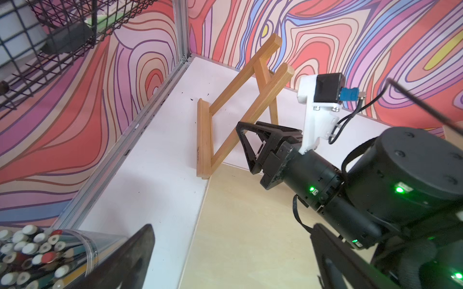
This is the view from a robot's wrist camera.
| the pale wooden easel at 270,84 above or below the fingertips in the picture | above |
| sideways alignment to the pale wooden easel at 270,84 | 5.6 centimetres to the right |
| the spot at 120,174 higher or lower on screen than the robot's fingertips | higher |
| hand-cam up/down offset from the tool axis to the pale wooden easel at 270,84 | 5.2 centimetres up |
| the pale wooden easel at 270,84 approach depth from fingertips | 18.1 centimetres |
